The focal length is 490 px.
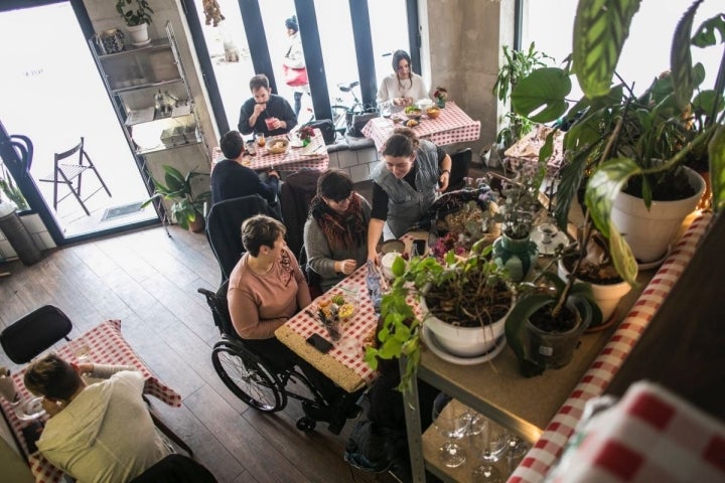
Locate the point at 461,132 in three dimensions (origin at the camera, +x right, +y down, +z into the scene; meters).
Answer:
(0.94, -1.04, 4.69)

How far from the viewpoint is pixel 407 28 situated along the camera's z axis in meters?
5.44

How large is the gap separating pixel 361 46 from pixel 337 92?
626 mm

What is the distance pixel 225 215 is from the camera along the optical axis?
3188 millimetres

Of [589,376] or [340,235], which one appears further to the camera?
[340,235]

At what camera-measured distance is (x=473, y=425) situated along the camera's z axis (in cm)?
170

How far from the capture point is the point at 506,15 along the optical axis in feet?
15.7

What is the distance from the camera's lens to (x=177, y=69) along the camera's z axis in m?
4.72

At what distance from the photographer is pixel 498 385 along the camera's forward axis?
1167 millimetres

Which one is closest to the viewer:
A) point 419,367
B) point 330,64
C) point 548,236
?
point 419,367

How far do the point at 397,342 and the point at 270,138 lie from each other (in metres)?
4.01

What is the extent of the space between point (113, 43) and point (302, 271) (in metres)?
2.83

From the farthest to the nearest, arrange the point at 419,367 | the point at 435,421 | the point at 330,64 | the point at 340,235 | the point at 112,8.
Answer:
the point at 330,64 → the point at 112,8 → the point at 340,235 → the point at 435,421 → the point at 419,367

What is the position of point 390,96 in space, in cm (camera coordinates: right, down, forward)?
(29, -153, 519)

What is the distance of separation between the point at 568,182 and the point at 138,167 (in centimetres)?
474

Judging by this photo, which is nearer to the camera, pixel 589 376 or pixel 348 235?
pixel 589 376

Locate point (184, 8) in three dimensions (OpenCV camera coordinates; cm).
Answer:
(-171, -224, 475)

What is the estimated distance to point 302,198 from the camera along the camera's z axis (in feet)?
11.4

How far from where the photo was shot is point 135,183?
5879 millimetres

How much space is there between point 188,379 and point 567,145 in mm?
3137

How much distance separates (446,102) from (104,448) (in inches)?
172

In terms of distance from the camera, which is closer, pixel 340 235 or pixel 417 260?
pixel 417 260

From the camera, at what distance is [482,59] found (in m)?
5.09
